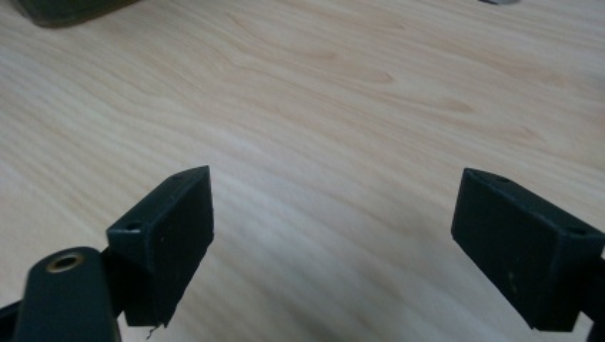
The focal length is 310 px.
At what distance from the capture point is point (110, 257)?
0.205ft

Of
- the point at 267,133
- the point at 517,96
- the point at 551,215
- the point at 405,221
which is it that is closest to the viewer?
the point at 551,215

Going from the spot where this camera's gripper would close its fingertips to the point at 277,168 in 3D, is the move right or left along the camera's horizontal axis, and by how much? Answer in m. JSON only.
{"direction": "left", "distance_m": 0.021}

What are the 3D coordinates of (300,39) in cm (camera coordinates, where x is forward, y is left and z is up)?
(22.2, 0.1, 9.5)

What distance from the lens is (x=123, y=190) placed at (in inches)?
5.73

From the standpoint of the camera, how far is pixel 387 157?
0.524ft

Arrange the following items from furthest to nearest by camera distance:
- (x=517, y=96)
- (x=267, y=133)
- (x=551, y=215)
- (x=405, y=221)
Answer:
(x=517, y=96) > (x=267, y=133) > (x=405, y=221) > (x=551, y=215)

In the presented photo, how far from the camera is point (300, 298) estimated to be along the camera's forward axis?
118 mm

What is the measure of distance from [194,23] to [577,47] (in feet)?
0.919

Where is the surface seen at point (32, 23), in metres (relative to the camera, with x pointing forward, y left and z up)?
(0.229, 0.200, 0.109)

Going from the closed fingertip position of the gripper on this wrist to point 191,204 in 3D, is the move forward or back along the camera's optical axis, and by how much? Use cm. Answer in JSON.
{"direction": "back", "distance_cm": 3.2}

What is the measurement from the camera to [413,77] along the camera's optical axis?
19.9 centimetres

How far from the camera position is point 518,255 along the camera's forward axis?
7.2 centimetres

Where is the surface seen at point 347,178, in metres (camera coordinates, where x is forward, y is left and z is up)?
(0.151, -0.022, -0.004)

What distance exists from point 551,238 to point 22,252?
0.180m

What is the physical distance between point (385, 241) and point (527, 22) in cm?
23.3

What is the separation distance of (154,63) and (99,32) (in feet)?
0.207

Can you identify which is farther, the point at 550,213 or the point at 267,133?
the point at 267,133

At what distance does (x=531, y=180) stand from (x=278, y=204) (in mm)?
125

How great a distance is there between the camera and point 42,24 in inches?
8.93

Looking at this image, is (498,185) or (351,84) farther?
(351,84)

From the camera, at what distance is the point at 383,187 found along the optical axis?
14.9 centimetres

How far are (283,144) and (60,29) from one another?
19.9cm

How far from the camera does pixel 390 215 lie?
5.51 inches

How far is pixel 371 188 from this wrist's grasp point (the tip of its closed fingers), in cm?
4.3

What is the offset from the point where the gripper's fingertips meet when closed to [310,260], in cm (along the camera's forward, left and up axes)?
(1.5, 0.5, -3.0)

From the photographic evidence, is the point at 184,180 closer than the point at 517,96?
Yes
